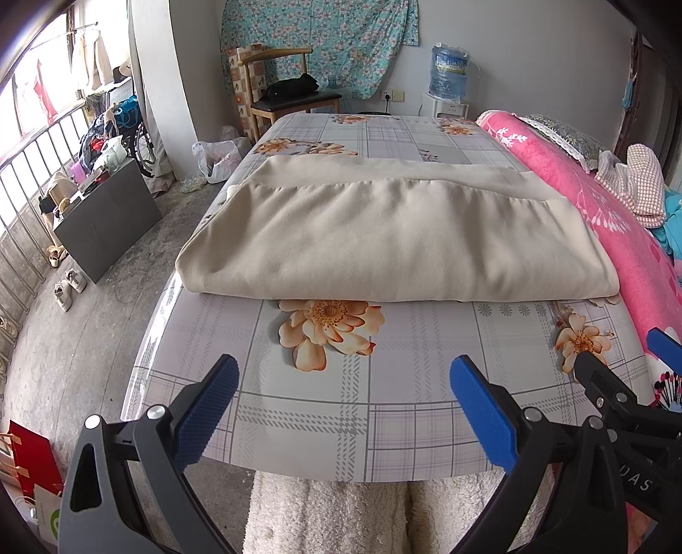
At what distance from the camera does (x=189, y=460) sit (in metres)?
0.059

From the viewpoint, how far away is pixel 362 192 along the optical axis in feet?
0.901

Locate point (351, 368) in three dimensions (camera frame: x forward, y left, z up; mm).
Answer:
(198, -8, -64)

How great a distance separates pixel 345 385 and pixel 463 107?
6.132 feet

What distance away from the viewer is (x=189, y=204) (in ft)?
4.044

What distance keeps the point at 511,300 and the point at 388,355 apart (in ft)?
0.443

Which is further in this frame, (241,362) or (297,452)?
(241,362)

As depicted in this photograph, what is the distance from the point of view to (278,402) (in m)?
0.181

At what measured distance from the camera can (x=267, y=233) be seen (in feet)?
0.872

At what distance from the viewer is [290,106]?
1.002 m

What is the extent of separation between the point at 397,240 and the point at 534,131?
69.4 centimetres

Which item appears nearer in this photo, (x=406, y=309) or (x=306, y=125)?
(x=406, y=309)

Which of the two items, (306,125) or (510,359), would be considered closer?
(510,359)

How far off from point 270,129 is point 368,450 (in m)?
0.698

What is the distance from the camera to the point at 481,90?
4.326 feet

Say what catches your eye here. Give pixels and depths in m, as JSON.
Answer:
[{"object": "folded beige fabric garment", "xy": [397, 239], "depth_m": 0.224}, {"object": "table", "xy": [341, 422], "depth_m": 0.171}]

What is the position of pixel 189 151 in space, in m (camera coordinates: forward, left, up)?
(1.266, 0.936, 0.841)

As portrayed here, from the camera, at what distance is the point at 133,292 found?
2.844ft
